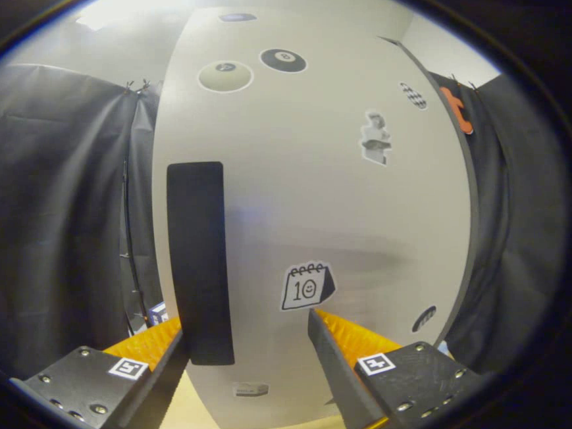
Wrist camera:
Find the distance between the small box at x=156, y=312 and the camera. 442 mm
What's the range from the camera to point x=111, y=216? 654 mm
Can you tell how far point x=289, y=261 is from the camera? 144 mm
